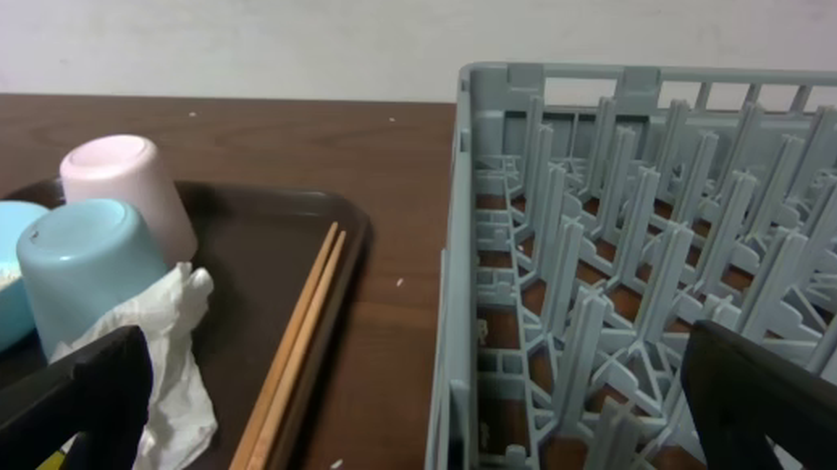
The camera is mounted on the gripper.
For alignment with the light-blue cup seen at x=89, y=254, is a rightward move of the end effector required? nope
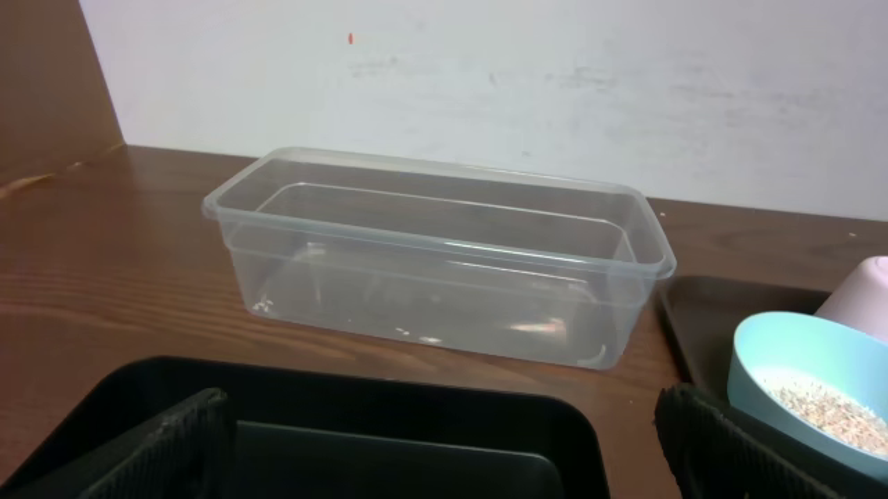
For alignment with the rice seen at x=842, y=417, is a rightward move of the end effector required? yep
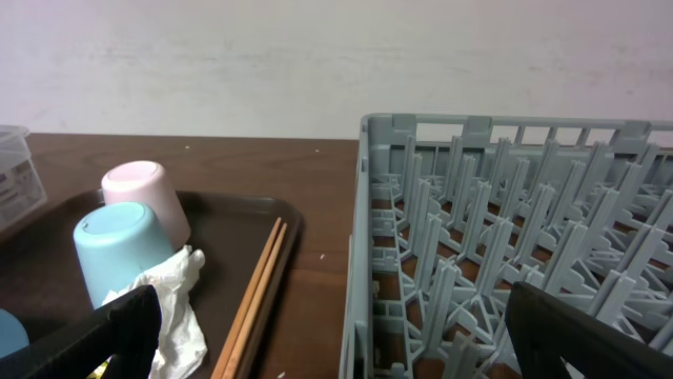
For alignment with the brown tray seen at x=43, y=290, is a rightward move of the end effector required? nope
